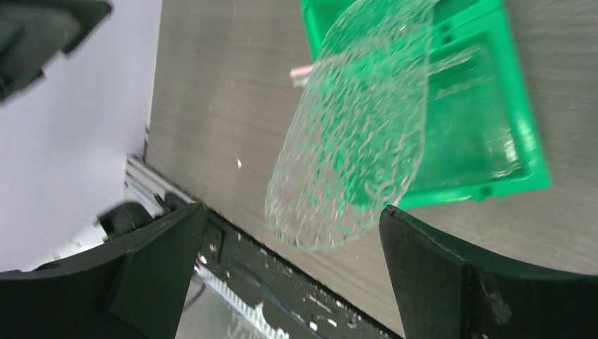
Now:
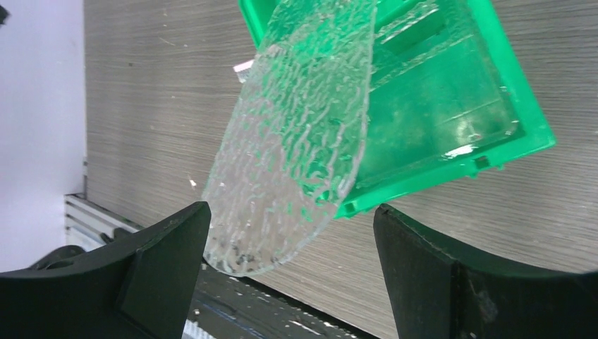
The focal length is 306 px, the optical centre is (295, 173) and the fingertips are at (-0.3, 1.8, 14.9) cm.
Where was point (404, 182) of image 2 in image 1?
[423, 196]
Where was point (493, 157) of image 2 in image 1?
[498, 189]
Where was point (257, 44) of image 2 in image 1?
[315, 56]
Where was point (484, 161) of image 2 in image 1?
[489, 190]
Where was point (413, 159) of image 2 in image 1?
[439, 177]
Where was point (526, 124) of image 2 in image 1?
[528, 166]
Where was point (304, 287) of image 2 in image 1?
[324, 269]
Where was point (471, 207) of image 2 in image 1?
[481, 225]
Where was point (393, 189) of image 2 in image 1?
[415, 200]
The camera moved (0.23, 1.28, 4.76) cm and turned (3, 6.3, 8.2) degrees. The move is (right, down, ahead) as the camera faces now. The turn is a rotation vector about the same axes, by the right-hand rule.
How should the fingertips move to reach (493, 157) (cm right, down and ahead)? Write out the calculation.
Match in image 1: (498, 189)
Lens distortion: small
Corrected for the turn = (498, 189) rotated by (-3, -6.3, -8.2) degrees = (454, 178)
Parallax in x = 454 − 493 = -39 px
Pixels from centre = 454 − 295 = 159 px
Depth = (focal length × move right − pixels from centre × move ahead) ÷ parallax = (306 × 0.23 − 159 × 4.76) ÷ (-39) = (70.38 − 756.84) ÷ (-39) = -686.46 ÷ (-39) = 17.6 cm
Right of the camera ≈ 11.6 cm
Down from the camera ≈ -0.9 cm
From the fingertips = (right, down, depth) − fingertips = (11.6, -0.9, 17.6) − (-0.3, 1.8, 14.9) = (11.9, -2.7, 2.7) cm
Would closing now pinch that exact spot? no
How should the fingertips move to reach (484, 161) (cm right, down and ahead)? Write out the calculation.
Match in image 1: (489, 190)
Lens distortion: small
Corrected for the turn = (489, 190) rotated by (-3, -6.3, -8.2) degrees = (447, 181)
Parallax in x = 447 − 484 = -37 px
Pixels from centre = 447 − 295 = 152 px
Depth = (focal length × move right − pixels from centre × move ahead) ÷ parallax = (306 × 0.23 − 152 × 4.76) ÷ (-37) = (70.38 − 723.52) ÷ (-37) = -653.14 ÷ (-37) = 17.7 cm
Right of the camera = (x − centre x) × depth ÷ focal length = (484 − 295) × 17.7 ÷ 306 = 10.9 cm
Down from the camera = (y − centre y) × depth ÷ focal length = (161 − 173) × 17.7 ÷ 306 = -0.7 cm
From the fingertips = (right, down, depth) − fingertips = (10.9, -0.7, 17.7) − (-0.3, 1.8, 14.9) = (11.2, -2.5, 2.8) cm
Would closing now pinch that exact spot? no
